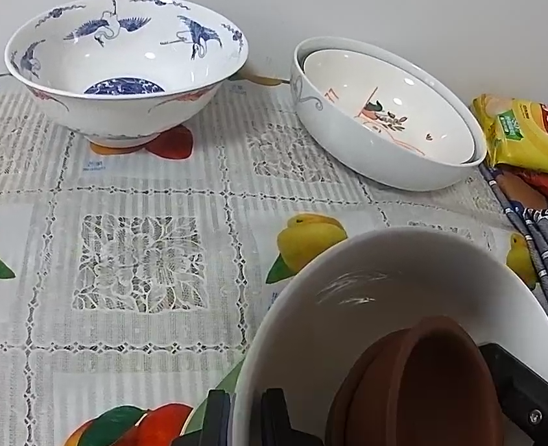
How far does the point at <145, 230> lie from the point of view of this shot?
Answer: 25.3 cm
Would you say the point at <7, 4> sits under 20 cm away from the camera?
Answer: no
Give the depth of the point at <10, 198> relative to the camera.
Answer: 23.7 cm
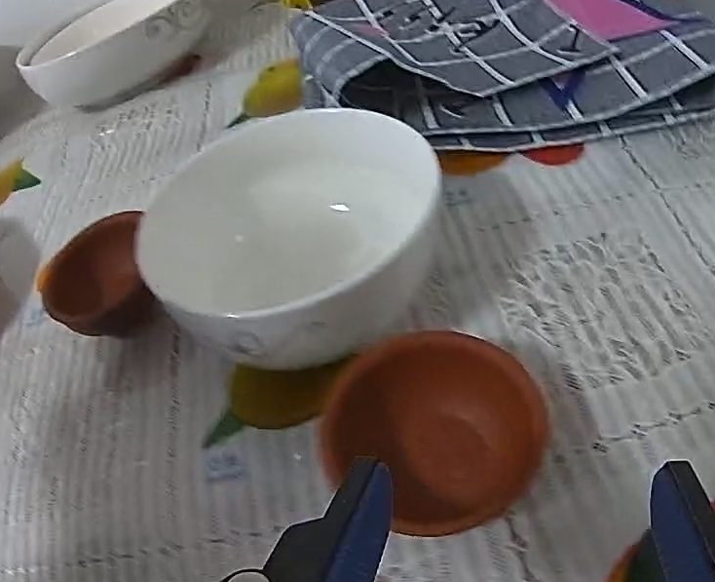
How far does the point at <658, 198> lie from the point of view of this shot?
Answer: 26.8 cm
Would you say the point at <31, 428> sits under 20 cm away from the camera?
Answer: no
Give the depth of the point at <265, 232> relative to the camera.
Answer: 27.7 cm
